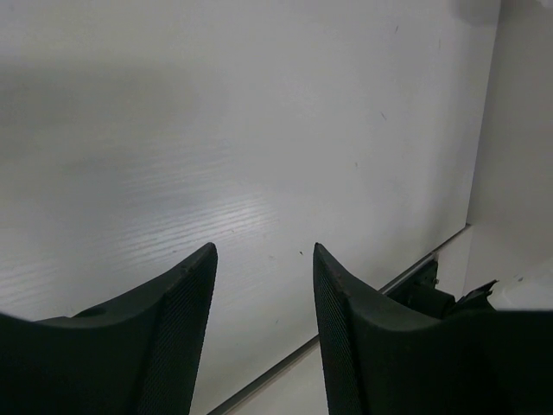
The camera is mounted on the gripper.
Q: Work out which of the point at (76, 115) and the point at (525, 51) is closer to the camera.
A: the point at (76, 115)
Q: Work out how far the point at (223, 172) is from the camera's viewpoint.
A: around 0.257 m
Q: Any idea how far the point at (525, 51) is from the point at (355, 110)?
A: around 0.462 m
Q: How much more remote from the camera is the point at (358, 264) than the point at (359, 383)?
A: around 0.365 m
Q: The point at (223, 172) and the point at (359, 383): distance?
A: around 0.209 m
Q: What is the Euclidean distance between the point at (358, 264) and the point at (76, 115)?
A: around 0.348 m
Q: Which is the more distant of the point at (355, 110) and the point at (240, 339)?
A: the point at (355, 110)
